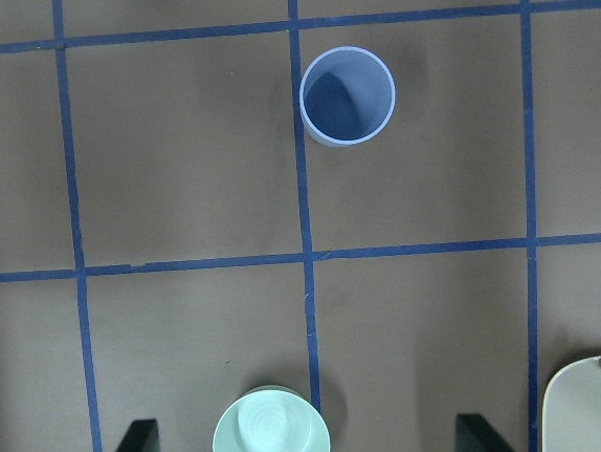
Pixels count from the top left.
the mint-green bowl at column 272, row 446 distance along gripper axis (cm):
35.9
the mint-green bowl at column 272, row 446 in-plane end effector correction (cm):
left: 0.8 and down: 19.8
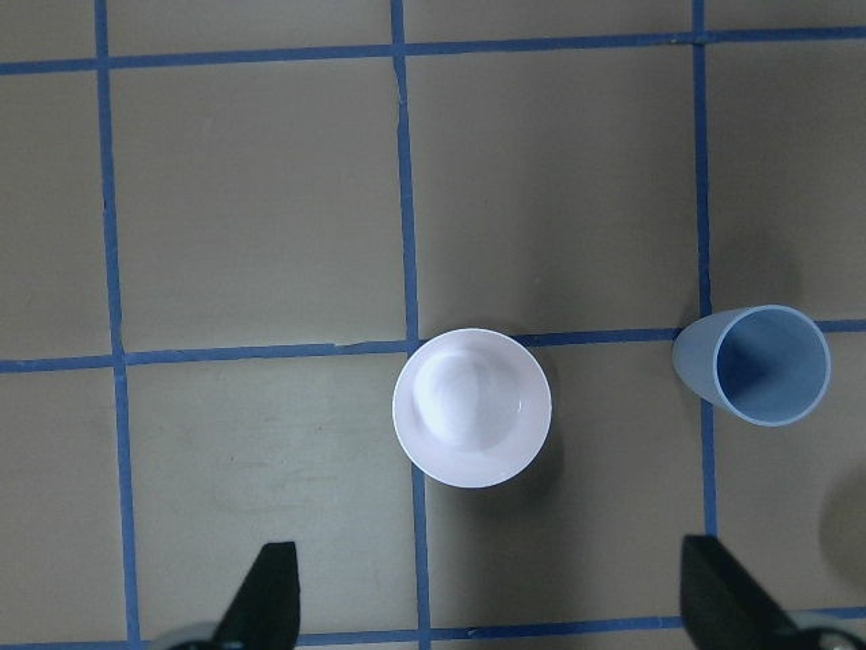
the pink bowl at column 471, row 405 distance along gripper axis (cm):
35.0
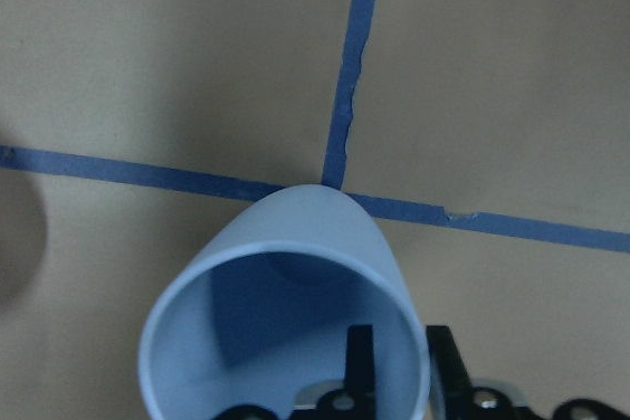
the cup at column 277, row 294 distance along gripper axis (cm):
7.2
